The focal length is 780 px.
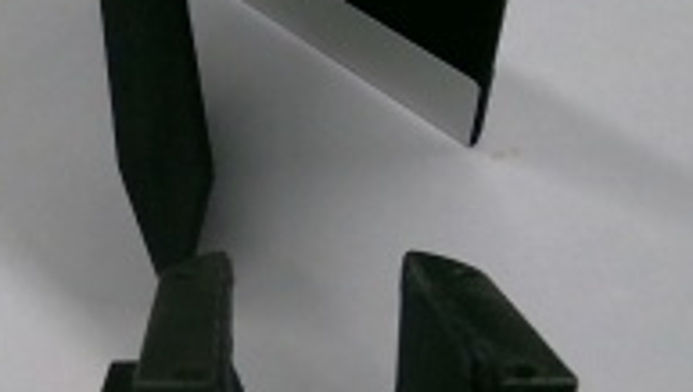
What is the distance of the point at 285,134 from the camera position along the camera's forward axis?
0.212 metres

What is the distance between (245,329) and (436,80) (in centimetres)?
8.0

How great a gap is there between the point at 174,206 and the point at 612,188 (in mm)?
117

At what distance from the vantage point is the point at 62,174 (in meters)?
0.194

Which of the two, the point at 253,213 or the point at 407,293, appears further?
the point at 253,213

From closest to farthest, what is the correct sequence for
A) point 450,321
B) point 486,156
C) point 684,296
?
point 450,321 → point 684,296 → point 486,156

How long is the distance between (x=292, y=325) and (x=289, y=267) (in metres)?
0.016

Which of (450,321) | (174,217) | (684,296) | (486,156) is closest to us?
(450,321)

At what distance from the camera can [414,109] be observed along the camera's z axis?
22.0 centimetres

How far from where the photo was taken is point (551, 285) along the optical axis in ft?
0.632

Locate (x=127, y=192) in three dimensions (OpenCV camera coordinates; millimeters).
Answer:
(-54, -1, 187)

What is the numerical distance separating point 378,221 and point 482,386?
12.4cm

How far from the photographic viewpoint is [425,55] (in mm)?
201

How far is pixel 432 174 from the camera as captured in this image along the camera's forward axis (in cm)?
21.0

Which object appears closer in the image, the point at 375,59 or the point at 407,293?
the point at 407,293

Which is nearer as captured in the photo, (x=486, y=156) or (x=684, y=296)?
(x=684, y=296)

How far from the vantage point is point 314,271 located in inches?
7.35

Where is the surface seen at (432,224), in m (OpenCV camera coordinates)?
(0.021, 0.008, 0.200)

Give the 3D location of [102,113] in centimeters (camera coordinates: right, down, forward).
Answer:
(-6.6, -2.2, 20.8)

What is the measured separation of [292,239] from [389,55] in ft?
0.186

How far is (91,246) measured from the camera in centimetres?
18.3

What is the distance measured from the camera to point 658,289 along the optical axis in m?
0.195

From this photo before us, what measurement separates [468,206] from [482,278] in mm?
109
